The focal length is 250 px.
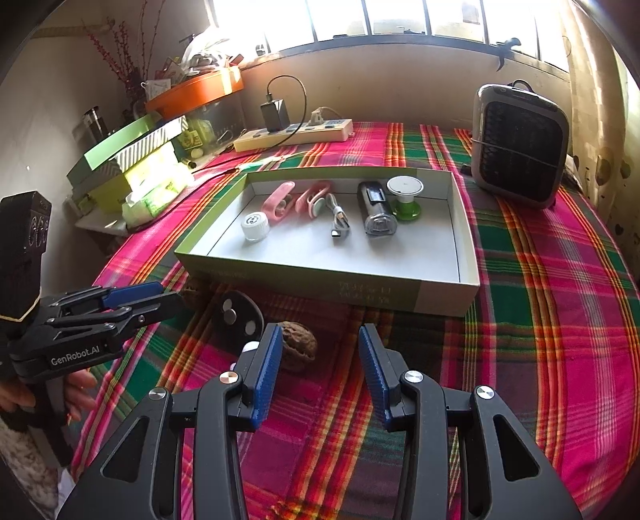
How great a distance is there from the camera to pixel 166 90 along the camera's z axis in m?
0.41

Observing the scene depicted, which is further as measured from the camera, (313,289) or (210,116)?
(210,116)

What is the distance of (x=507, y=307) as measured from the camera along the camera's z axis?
5.54 inches

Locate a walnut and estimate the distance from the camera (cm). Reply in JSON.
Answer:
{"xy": [298, 346], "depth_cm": 13.2}

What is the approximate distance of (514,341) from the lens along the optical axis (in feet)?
0.40

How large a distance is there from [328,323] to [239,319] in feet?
0.20

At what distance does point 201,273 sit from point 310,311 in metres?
0.11

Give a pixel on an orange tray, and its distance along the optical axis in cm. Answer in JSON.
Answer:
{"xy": [196, 90], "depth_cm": 40.8}

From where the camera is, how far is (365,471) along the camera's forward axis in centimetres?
9.7

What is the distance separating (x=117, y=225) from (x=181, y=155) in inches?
11.09

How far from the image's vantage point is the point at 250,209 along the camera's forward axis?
285 mm

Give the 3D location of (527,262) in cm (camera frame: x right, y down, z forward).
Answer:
(18.5, -0.5, 16.0)

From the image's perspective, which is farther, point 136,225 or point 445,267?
point 136,225

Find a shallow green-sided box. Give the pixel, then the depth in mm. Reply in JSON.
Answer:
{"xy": [320, 280], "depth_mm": 158}

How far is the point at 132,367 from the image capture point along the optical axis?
0.16 metres

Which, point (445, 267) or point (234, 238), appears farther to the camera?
point (234, 238)

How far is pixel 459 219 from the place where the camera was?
18.2cm

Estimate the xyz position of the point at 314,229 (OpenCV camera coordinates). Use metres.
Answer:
(-0.004, -0.037, 0.235)

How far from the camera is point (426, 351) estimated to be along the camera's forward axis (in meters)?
0.14

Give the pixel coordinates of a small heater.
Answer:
(518,148)

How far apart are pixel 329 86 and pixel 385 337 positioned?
1.978ft
